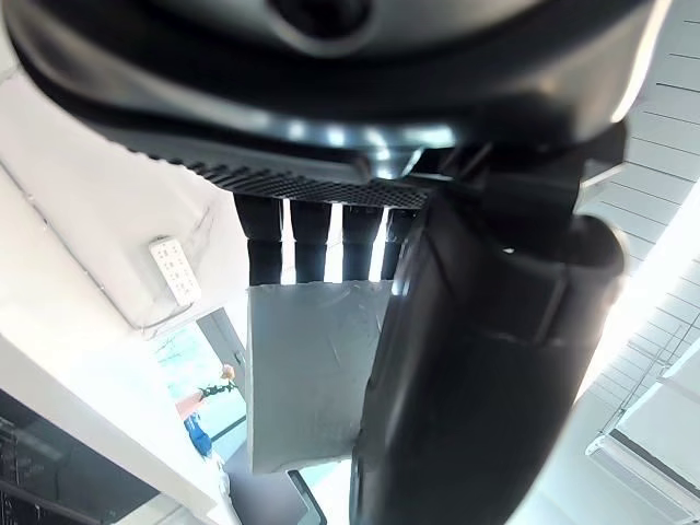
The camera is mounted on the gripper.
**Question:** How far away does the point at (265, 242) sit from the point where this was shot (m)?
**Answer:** Somewhere near 0.126 m.

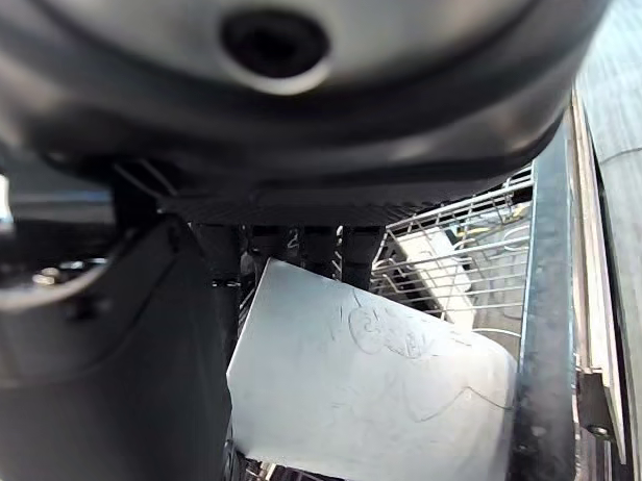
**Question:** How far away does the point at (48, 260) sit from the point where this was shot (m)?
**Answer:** Somewhere near 0.042 m.

